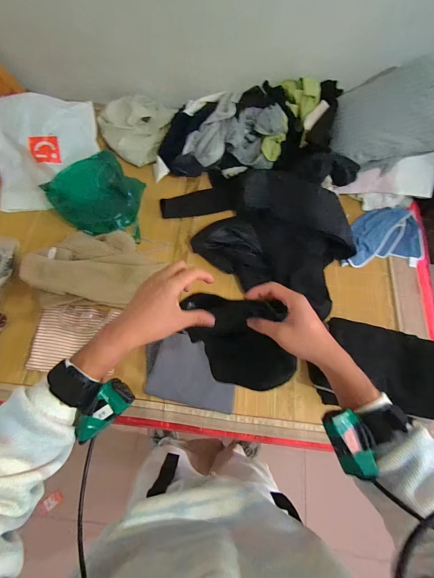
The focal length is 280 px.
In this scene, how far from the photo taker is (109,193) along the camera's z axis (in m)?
1.175

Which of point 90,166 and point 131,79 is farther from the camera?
point 131,79

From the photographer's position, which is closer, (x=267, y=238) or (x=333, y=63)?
(x=267, y=238)

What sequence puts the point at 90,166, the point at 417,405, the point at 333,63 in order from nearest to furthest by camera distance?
the point at 417,405, the point at 90,166, the point at 333,63

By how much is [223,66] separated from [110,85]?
2.005ft

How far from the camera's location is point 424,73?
1.020 metres

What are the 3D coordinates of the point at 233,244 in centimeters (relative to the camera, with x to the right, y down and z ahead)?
(6.5, -18.1, 113.7)

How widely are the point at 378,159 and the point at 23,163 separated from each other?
1.503 metres

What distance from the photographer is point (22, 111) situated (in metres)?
1.107

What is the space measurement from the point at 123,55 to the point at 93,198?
0.846m

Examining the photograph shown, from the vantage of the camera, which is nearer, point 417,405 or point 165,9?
point 417,405

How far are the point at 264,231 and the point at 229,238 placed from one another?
0.144 meters

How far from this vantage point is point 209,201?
1.343 m

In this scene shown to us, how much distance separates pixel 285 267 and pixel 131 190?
0.715m

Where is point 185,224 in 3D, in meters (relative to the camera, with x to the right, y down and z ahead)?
(-0.140, -0.287, 1.233)

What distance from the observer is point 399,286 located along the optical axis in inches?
46.18

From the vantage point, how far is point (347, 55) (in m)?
1.293

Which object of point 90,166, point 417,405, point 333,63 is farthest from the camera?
point 333,63

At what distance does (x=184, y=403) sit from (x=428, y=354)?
2.665ft

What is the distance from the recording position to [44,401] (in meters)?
0.316

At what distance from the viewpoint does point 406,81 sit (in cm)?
105.0

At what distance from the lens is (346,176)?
3.842 ft

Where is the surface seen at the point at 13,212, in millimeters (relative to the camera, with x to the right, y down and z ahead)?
(-885, -333, 1194)
